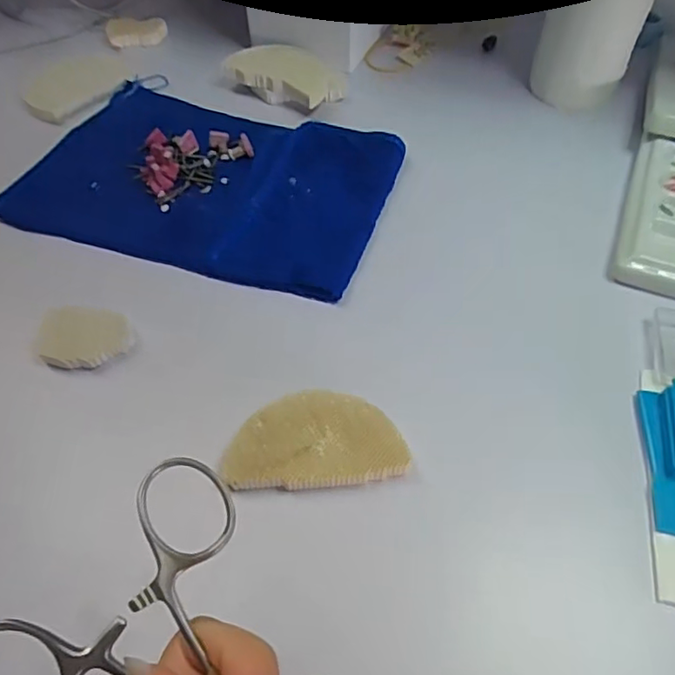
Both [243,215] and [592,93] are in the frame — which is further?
[592,93]

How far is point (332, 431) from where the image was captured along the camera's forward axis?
24.9 centimetres

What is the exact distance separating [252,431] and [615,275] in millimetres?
208

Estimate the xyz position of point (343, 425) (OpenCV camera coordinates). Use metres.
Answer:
(0.002, 0.038, 0.250)

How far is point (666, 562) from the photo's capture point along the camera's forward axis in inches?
8.75

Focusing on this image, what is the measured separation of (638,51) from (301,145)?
11.23 inches

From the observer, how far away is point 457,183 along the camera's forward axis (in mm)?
404

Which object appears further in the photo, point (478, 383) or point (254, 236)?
point (478, 383)

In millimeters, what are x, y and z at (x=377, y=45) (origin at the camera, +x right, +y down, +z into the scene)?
(32, -230, 457)

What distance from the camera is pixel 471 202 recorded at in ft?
1.331

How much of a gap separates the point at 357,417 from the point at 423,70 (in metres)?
0.308

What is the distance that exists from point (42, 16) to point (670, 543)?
0.571m

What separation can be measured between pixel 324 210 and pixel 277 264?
51mm

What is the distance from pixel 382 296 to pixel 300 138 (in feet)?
0.401

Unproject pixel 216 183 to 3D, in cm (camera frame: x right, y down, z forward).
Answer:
(-7.5, -9.5, 35.7)

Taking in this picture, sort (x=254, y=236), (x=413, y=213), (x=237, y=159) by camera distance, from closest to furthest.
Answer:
(x=254, y=236) → (x=237, y=159) → (x=413, y=213)

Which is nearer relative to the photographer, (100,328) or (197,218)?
(100,328)

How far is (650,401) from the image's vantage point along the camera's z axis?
26.2 cm

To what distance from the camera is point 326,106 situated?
405 millimetres

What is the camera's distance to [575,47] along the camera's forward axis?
0.381m

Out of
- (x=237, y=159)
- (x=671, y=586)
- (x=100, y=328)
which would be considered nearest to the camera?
(x=671, y=586)

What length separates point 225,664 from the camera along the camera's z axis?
14.1cm

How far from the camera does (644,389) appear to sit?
0.891 ft
